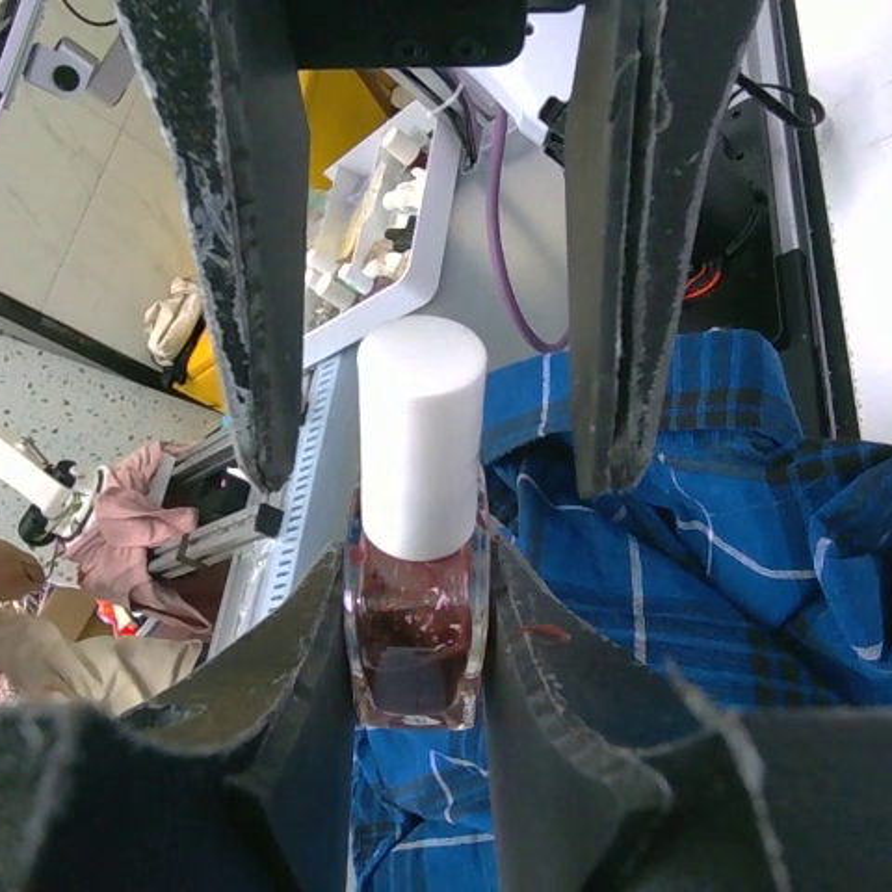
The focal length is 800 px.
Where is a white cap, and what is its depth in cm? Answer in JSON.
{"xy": [422, 354], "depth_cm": 9.3}
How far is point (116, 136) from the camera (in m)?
2.63
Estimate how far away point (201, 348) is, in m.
2.45
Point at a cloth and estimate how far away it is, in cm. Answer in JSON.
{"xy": [740, 586], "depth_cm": 28.4}
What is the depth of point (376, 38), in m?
0.13
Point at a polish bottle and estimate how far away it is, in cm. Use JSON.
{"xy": [417, 558], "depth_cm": 10.8}
